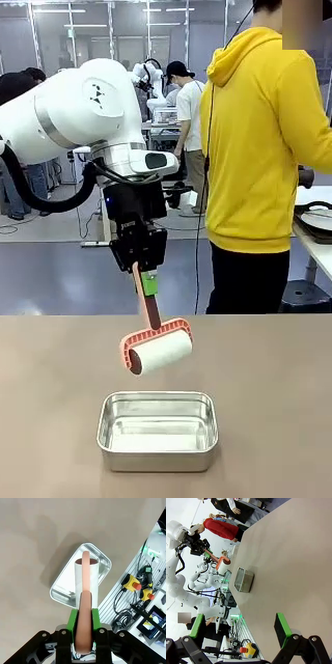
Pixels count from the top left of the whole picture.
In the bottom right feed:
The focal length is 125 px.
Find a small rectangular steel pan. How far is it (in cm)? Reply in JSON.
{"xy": [244, 580], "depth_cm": 61.6}
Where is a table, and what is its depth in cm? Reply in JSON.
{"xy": [297, 560], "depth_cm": 33.6}
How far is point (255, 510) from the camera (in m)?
1.761
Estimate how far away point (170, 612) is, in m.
4.039
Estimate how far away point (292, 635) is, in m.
0.093
